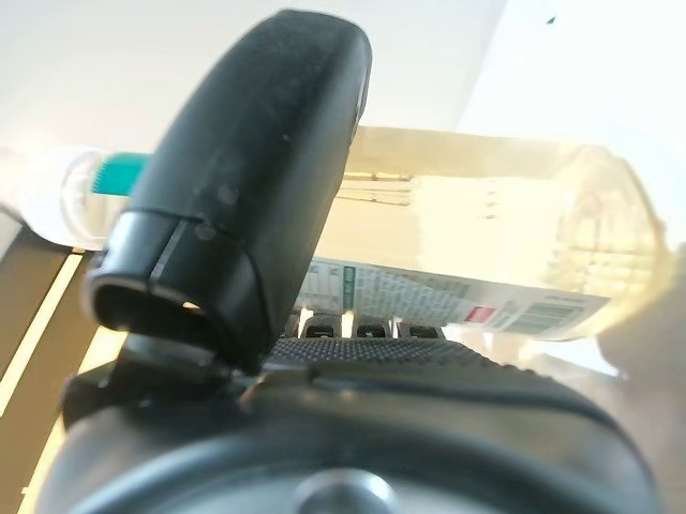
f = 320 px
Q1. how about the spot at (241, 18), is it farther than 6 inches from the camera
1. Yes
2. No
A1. 1

